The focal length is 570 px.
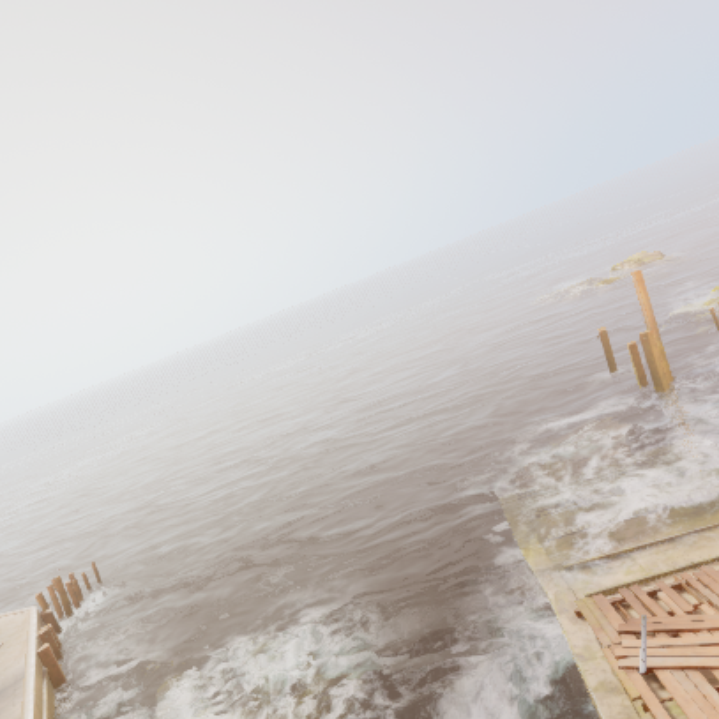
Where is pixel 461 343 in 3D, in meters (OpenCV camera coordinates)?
(10.11, -1.46, 58.33)

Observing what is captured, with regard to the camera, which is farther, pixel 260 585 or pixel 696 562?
pixel 260 585

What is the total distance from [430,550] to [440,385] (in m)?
24.2

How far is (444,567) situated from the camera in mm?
19398

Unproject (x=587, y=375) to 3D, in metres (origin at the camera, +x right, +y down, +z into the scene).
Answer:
(13.00, 1.01, 33.93)

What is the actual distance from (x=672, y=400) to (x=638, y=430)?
119 inches

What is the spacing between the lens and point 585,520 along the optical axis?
1764 cm

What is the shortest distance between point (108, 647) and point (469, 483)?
1654 centimetres

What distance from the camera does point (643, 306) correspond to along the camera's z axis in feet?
82.7

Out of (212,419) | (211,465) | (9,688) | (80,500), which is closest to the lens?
(9,688)

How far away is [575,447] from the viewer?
78.2 feet

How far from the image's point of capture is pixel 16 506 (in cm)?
6331

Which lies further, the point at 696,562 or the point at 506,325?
the point at 506,325

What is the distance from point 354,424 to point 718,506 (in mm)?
28385

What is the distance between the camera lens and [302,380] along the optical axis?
75141 mm

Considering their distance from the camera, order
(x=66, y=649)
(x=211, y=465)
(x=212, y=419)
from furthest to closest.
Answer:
(x=212, y=419)
(x=211, y=465)
(x=66, y=649)

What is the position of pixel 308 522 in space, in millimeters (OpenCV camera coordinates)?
(-2599, 8013, 27438)

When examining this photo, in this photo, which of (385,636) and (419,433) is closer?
(385,636)

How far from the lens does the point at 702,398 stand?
2536cm

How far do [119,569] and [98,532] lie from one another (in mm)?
10582

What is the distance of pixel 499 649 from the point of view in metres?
14.6

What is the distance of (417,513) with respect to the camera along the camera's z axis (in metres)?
24.2

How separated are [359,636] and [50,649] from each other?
35.8ft
